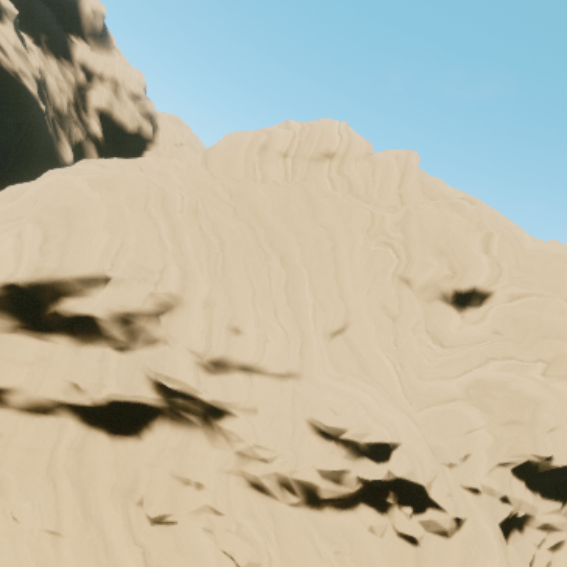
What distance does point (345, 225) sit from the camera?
30.1 m

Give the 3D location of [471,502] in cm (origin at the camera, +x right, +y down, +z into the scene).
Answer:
(738, 885, 2096)

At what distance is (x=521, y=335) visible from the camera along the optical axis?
990 inches

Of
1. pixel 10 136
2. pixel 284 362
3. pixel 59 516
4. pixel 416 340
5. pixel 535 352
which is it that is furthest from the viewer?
pixel 10 136

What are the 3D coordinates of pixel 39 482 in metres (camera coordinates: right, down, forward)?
(-10.30, 8.36, 19.49)

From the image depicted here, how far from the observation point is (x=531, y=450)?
2124cm

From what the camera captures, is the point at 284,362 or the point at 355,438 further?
the point at 284,362

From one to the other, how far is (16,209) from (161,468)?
49.8ft

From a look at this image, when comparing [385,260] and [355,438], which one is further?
[385,260]

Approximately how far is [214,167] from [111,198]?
11.1m

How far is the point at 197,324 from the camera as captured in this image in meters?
21.0

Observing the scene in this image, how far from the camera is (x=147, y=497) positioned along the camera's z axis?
789 inches

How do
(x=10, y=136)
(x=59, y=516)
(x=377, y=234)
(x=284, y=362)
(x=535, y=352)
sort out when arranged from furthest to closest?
(x=10, y=136) → (x=377, y=234) → (x=535, y=352) → (x=284, y=362) → (x=59, y=516)

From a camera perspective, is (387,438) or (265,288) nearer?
(387,438)

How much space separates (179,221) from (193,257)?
2247mm

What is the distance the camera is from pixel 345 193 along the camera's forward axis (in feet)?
111

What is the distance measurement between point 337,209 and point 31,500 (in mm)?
22275

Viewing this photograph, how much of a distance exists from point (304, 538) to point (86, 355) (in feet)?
39.0

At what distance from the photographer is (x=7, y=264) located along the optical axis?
20104mm

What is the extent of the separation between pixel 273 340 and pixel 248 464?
5.46 m

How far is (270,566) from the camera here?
61.6ft

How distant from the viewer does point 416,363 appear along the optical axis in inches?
1017

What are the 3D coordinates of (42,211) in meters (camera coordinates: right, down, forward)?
(-11.33, -3.40, 22.15)
